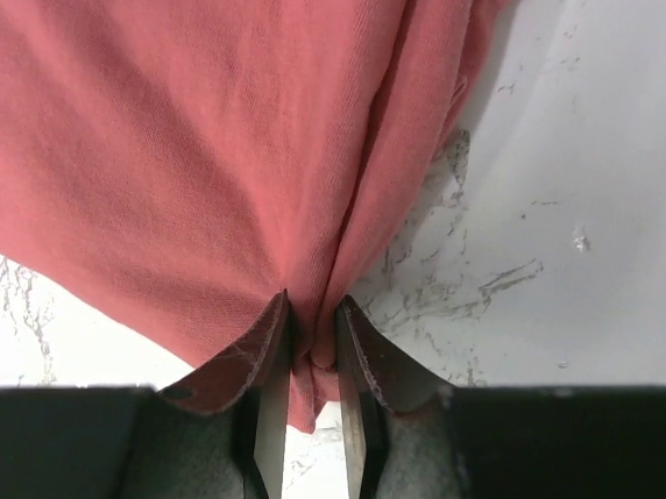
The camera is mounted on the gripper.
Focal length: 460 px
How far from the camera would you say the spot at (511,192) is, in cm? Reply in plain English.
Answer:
Somewhere near 12.7 cm.
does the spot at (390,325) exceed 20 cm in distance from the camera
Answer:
no
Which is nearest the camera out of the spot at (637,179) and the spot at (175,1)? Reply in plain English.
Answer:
The spot at (637,179) is nearer the lens.
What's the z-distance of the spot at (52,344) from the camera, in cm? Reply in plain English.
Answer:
I'd say 22.4 cm.
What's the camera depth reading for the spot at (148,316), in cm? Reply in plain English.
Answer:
It's about 17.3 cm away.
